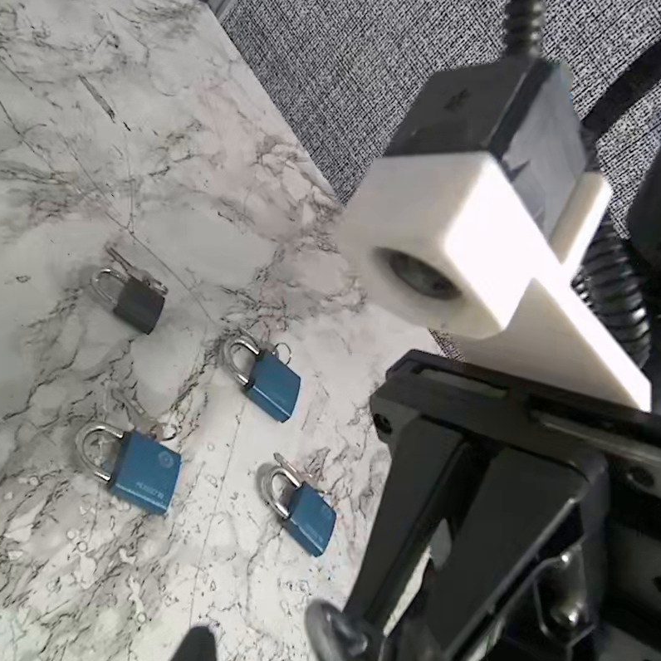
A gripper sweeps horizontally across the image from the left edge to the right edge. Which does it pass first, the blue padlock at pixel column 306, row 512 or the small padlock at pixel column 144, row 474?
The small padlock

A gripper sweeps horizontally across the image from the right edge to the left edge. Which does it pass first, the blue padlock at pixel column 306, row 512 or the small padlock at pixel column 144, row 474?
The blue padlock

